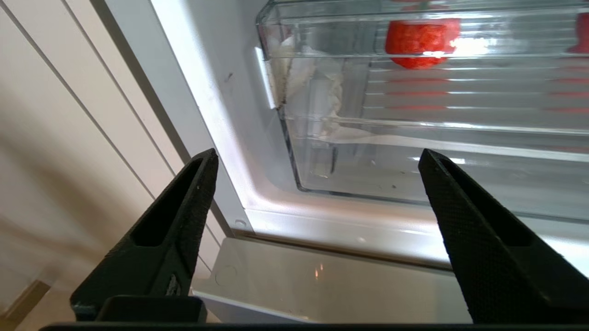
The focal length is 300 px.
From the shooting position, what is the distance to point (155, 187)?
0.366m

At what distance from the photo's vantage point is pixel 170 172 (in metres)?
0.334

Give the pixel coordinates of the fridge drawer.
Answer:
(414,137)
